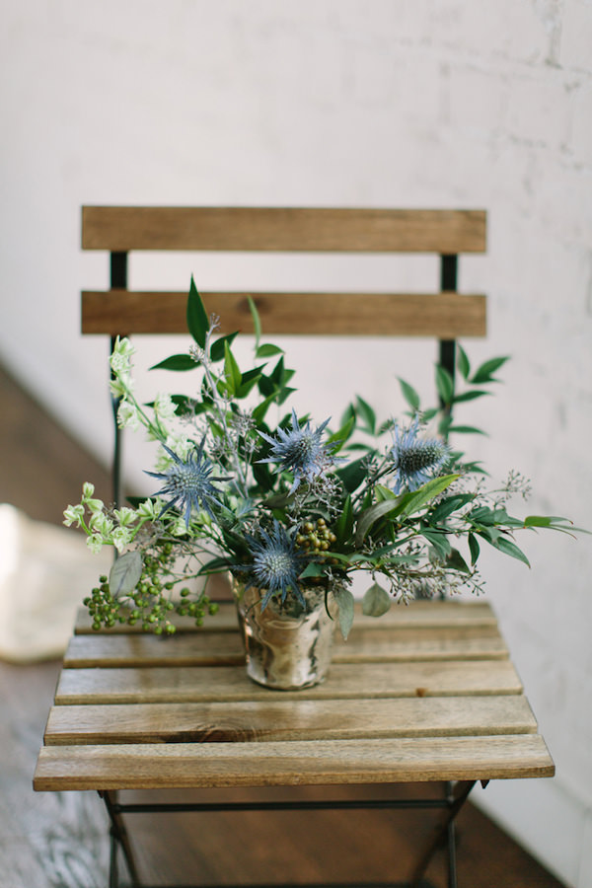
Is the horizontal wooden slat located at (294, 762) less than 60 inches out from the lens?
Yes
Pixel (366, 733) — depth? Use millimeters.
Roughly 1003 millimeters.
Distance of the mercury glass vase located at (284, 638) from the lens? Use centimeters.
It's 102.4 centimeters away.
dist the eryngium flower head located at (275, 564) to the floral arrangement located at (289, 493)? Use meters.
About 0.053 meters.
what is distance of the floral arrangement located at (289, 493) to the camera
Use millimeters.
Maybe 954 millimeters.
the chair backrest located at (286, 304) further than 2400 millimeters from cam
No
